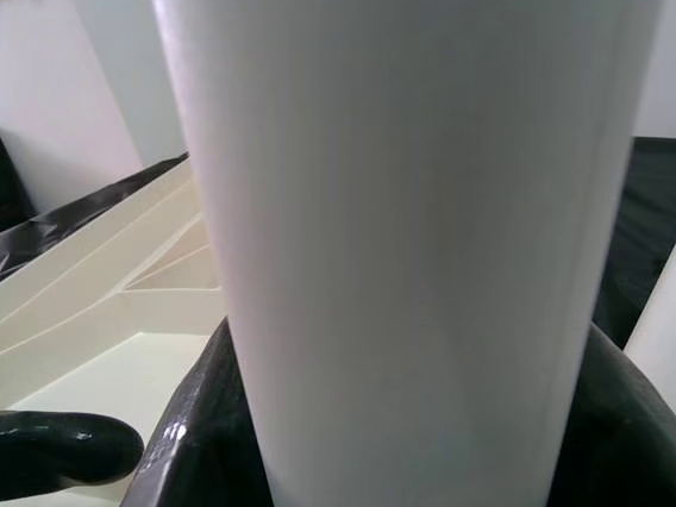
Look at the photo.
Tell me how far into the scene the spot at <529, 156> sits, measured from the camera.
5.0 centimeters
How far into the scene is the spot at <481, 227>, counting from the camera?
5.3 centimeters
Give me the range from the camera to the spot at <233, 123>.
5.3 centimeters
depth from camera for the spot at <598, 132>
5.2 centimeters
